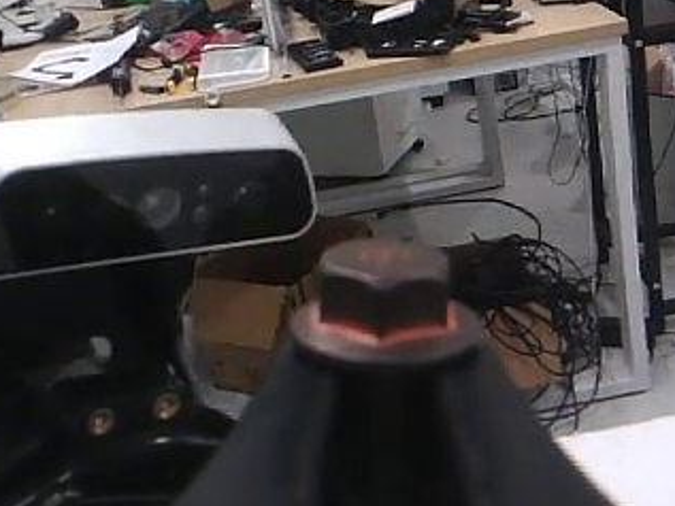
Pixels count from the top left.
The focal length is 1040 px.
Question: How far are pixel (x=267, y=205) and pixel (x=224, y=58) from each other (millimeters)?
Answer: 1681 mm

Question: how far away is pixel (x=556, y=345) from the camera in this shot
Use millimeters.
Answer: 1986 mm

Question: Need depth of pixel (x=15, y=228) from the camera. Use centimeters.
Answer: 19.7 cm

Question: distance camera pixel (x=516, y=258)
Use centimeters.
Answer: 216.7 cm

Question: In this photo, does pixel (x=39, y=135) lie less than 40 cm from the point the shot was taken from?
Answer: Yes

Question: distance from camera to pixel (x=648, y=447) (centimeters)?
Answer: 73.4 cm

